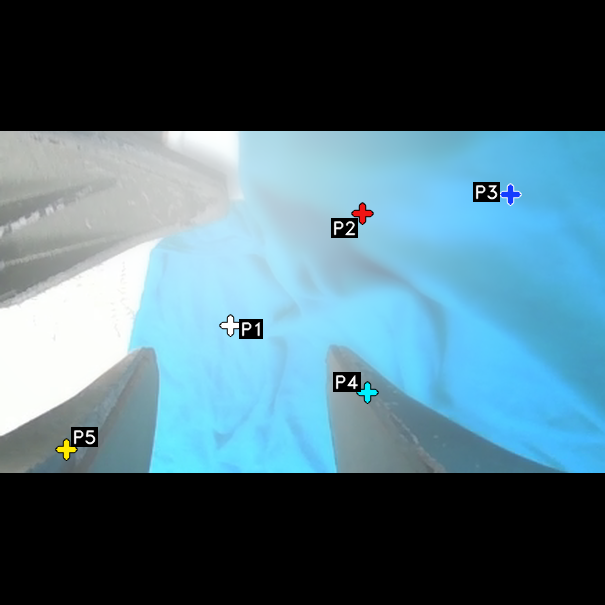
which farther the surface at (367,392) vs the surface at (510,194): the surface at (510,194)
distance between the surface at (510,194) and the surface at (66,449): 7.2in
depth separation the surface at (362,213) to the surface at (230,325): 2.5in
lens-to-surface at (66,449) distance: 3.2in
